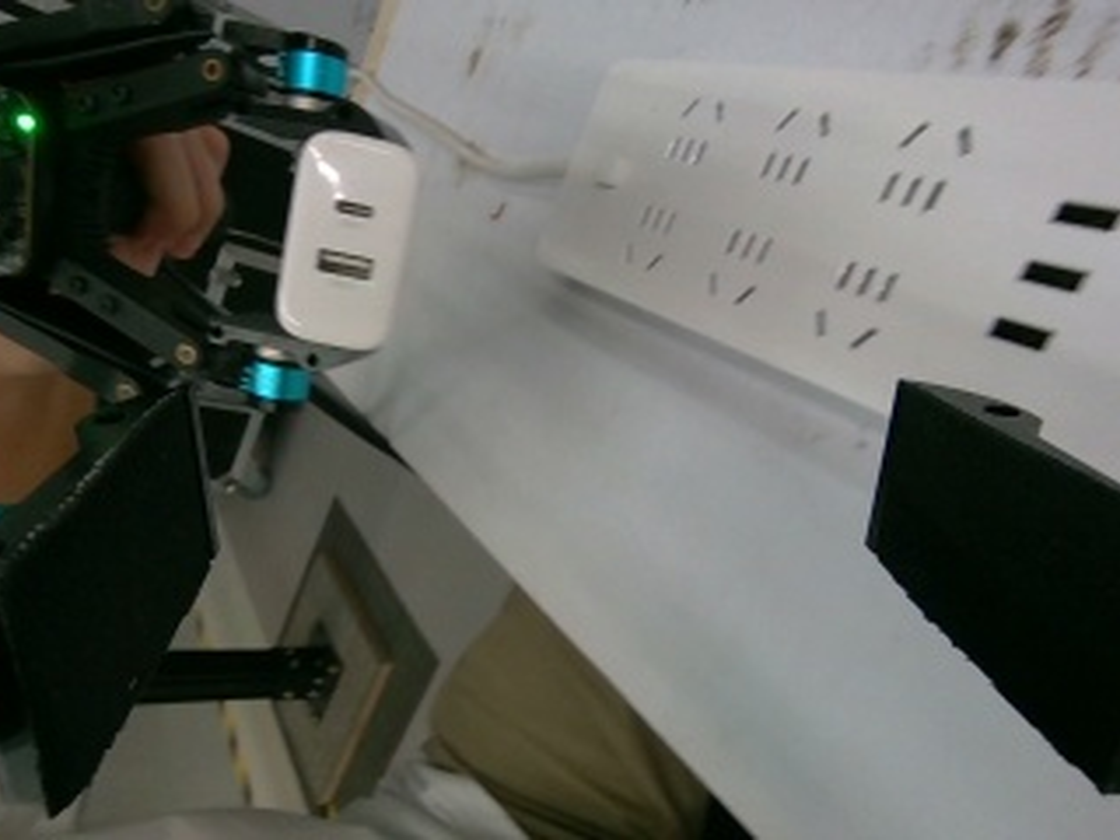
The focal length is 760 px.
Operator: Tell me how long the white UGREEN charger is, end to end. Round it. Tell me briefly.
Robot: About 5 cm, I think.
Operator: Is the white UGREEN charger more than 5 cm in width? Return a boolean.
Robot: False
